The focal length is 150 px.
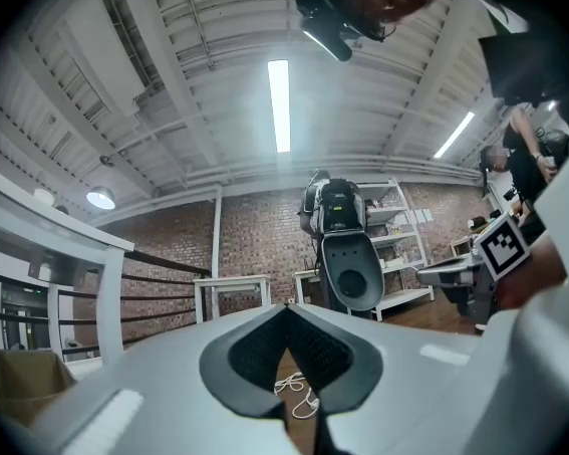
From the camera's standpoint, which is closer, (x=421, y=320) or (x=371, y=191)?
(x=421, y=320)

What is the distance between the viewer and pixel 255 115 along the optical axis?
7.367ft

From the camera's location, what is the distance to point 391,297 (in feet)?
5.961

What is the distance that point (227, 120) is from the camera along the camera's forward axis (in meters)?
2.264

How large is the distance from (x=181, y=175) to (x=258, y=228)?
7.062 feet

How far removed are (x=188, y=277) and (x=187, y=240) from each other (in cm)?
76.4

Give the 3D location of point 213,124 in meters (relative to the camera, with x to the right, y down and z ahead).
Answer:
(-1.266, -1.828, 2.278)

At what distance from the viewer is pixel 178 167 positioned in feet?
8.980

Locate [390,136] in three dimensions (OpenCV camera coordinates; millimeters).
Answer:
(2303, -2045, 2625)

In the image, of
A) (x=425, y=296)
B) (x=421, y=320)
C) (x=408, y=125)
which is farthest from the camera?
(x=408, y=125)

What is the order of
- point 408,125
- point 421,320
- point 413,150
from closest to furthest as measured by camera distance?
point 421,320 < point 408,125 < point 413,150

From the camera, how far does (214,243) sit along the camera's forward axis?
259.8 centimetres

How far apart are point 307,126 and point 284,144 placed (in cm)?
84.8

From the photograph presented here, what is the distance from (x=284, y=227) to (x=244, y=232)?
0.758 m

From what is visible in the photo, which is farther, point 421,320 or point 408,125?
point 408,125

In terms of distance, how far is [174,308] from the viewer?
7.549 feet

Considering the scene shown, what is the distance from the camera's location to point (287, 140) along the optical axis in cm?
201.0

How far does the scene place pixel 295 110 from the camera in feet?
7.175

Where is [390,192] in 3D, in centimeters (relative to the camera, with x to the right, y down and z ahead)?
(238.7, -81.8, 294.4)

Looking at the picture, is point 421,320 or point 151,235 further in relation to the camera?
point 151,235

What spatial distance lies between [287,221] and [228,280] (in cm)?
159.0

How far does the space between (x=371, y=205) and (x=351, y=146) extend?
1.636 metres

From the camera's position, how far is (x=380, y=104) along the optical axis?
2015mm
